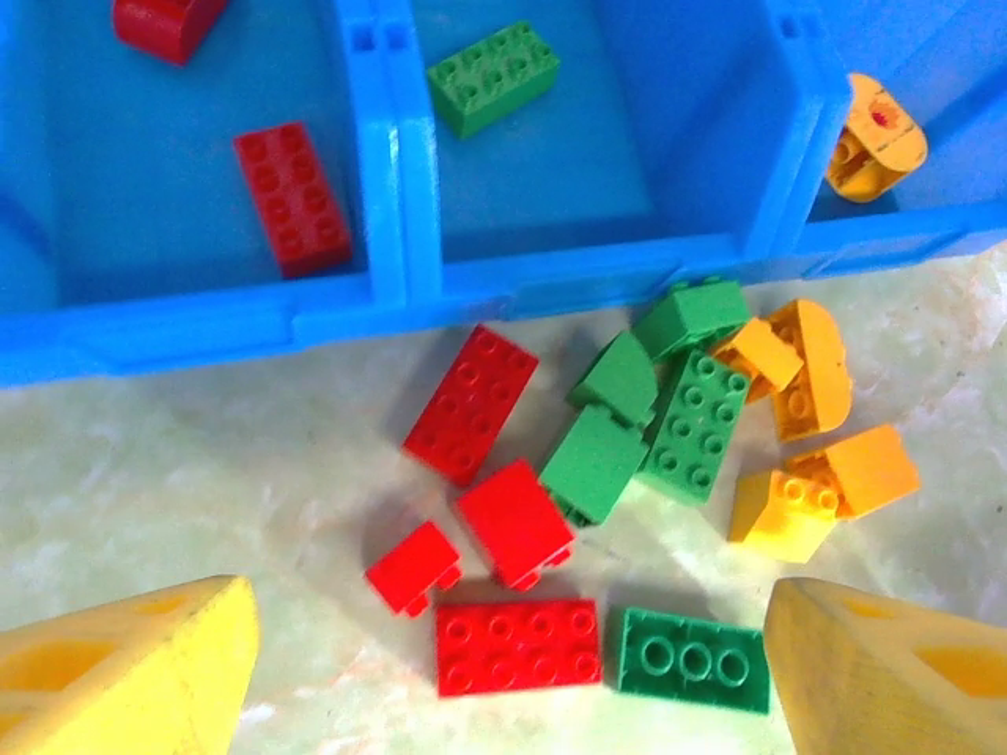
the green brick near x=700, y=400 physical width (metres): 0.034
est. distance the green lego near x=488, y=79 to the green brick near x=700, y=400 (metres): 0.182
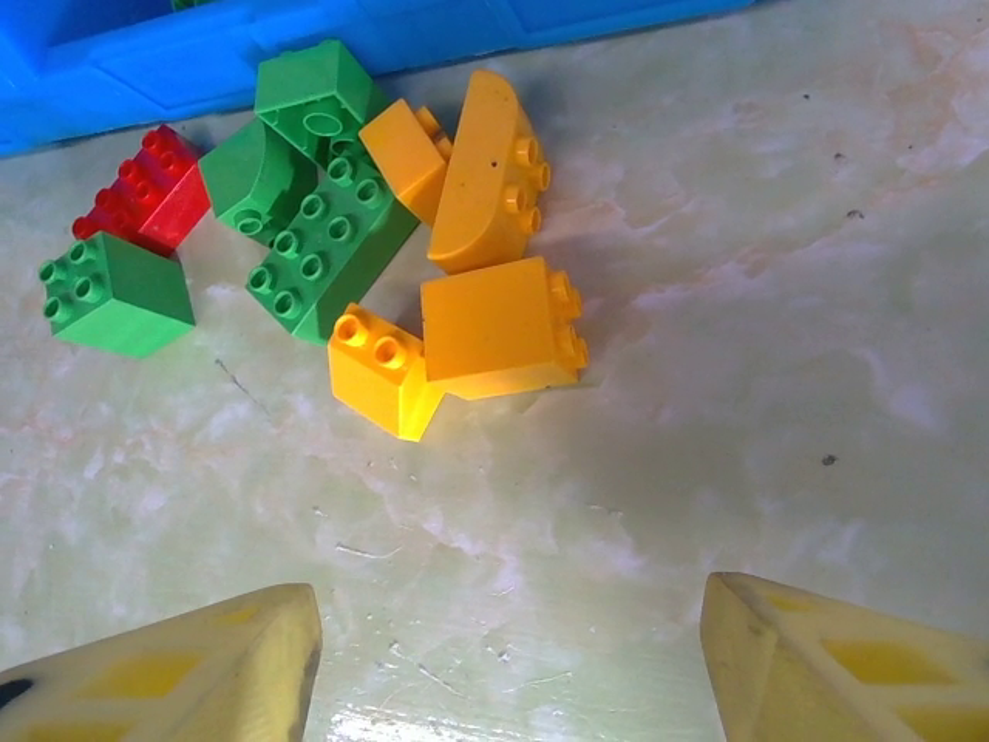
the small green brick near x=317, y=96 physical width (metres): 0.036
est. distance the green lego near x=118, y=297 to the bright blue plastic tray near x=87, y=65 (metres): 0.086
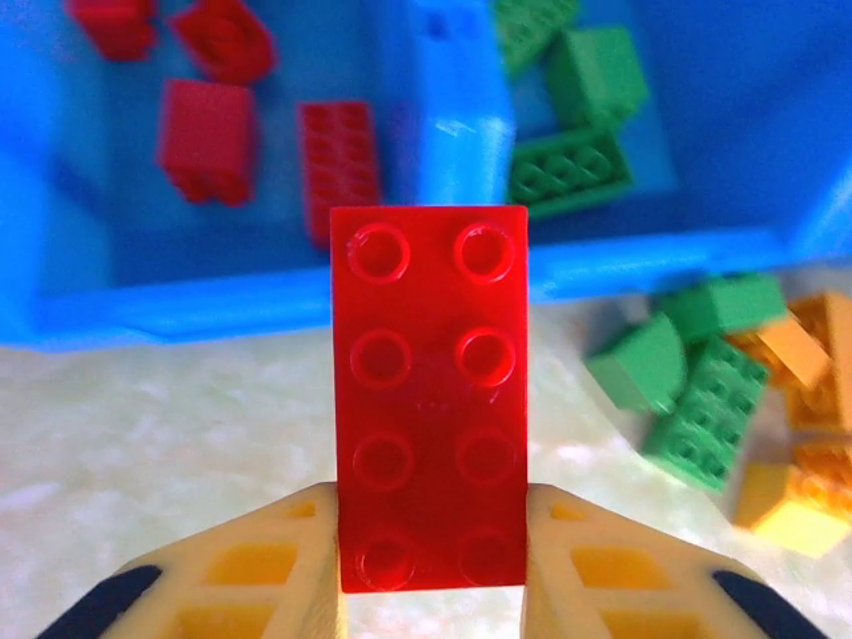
the small red plastic brick near x=427, y=278 physical width (metres): 0.030
est. distance the small red plastic brick near x=427, y=278 to the green brick near x=696, y=442 (metres): 0.199
